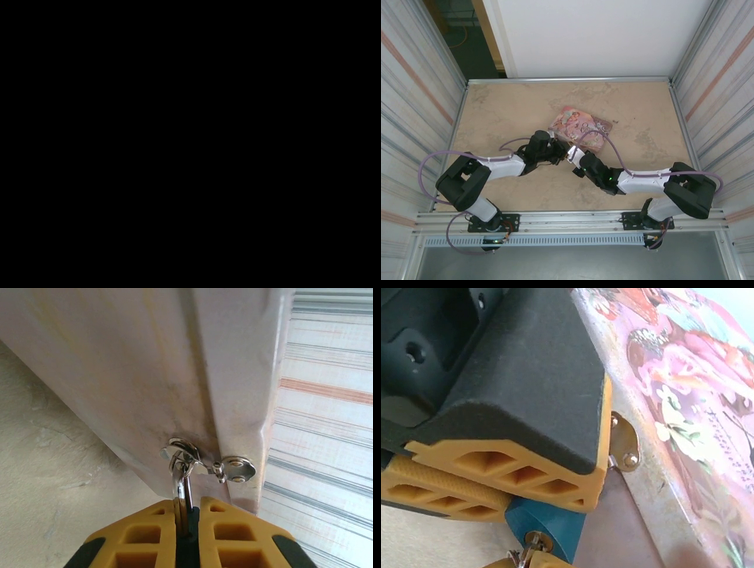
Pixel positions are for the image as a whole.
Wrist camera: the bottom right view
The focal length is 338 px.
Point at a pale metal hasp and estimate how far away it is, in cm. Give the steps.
Pixel: (626, 449)
Edge pixels: (624, 419), (624, 471)
Size in pixels = 471 − 419 = 52 px
True size ≈ 1.8 cm
Distance = focal length × true size / size in pixels = 338 × 1.8 / 52 = 11.7 cm
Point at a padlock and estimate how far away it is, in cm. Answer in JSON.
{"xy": [555, 526], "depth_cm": 8.9}
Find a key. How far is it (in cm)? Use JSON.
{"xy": [523, 559], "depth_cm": 8.8}
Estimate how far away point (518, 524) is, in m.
0.09
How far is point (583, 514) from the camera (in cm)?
10.0
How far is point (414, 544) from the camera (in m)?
0.17
